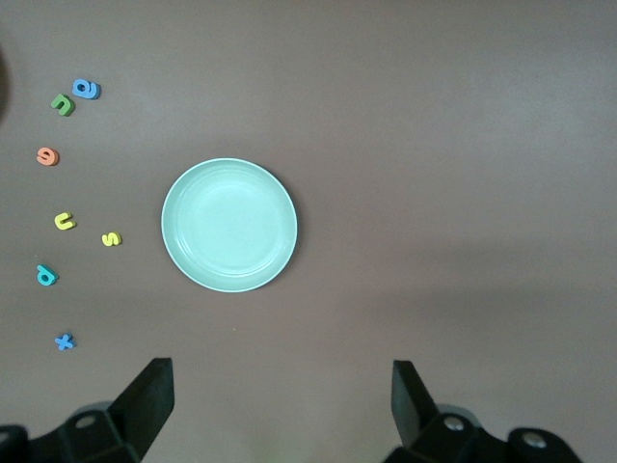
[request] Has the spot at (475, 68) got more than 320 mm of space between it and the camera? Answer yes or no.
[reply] yes
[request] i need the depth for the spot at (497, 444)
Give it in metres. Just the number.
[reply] 0.103
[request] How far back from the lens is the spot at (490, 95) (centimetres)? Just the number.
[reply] 52.7
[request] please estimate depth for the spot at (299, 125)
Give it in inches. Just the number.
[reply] 21.3
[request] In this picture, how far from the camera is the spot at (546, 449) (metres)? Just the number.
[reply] 0.092
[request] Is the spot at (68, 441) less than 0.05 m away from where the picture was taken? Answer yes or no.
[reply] no
